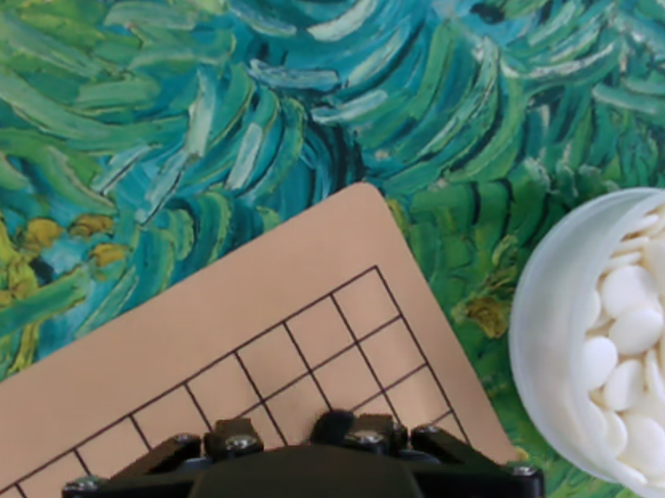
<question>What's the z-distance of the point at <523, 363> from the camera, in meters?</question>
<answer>The point at <523, 363> sits about 0.303 m away.</answer>
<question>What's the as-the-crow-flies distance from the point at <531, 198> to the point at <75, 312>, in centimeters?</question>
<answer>19.8 cm or so.</answer>
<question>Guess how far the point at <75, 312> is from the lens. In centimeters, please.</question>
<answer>It's roughly 26.6 cm from the lens.</answer>
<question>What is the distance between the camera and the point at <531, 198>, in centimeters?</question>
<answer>Maybe 32.4 cm.</answer>
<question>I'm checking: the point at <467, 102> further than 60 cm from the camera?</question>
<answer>Nope</answer>
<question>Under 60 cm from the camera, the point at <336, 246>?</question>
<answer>Yep</answer>
